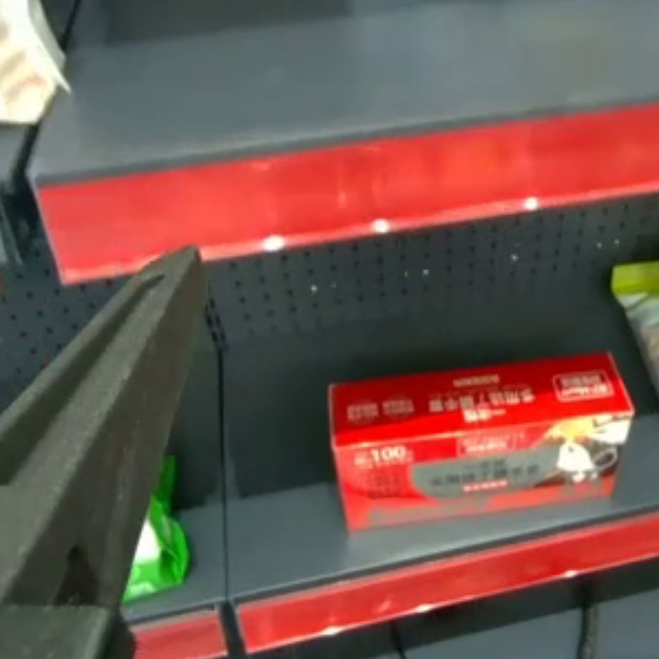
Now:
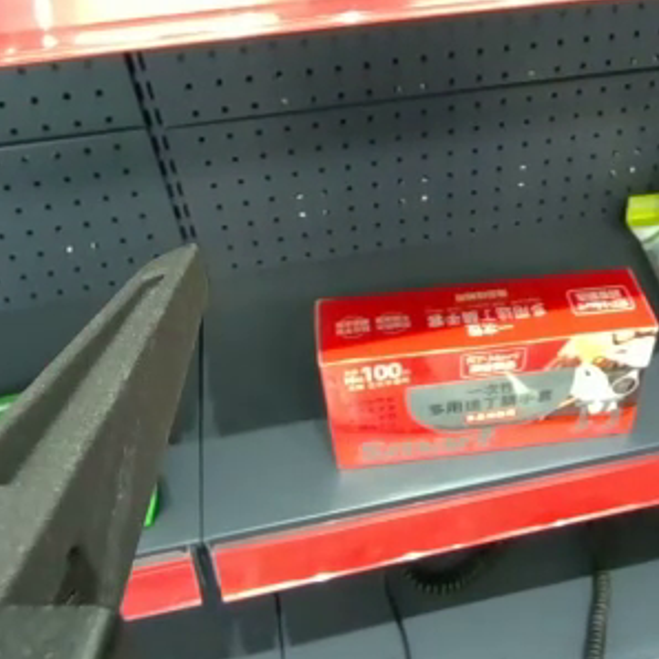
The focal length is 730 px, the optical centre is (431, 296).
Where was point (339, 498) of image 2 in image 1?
[350, 558]
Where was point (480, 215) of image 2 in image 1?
[478, 284]
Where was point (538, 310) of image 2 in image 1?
[527, 395]
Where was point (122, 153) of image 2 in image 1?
hidden
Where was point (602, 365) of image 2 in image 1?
[584, 443]
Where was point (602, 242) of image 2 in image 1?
[589, 309]
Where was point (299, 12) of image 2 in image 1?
[335, 222]
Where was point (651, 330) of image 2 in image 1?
[627, 414]
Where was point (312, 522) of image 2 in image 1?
[327, 583]
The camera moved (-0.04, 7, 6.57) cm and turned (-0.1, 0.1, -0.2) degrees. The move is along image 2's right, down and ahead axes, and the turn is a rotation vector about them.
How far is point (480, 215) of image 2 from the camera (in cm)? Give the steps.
In image 1: (478, 284)
Lens distortion: small
With the camera's turn undone = (478, 284) rotated by (0.1, -0.1, 0.2) degrees = (477, 283)
Shift in y = 283 − 215 = 68 px
Pixels from centre = 283 − 296 = -13 px
Depth = (focal length × move down − pixels from centre × move ahead) / shift = (730 × 7 − (-13) × 6.57) / 68 = (5110 − (-85.41)) / 68 = 5195.41 / 68 = 76.4 cm
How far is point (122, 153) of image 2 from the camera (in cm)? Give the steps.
In image 1: hidden, so can't triangulate
Estimated depth ≈ 64.4 cm
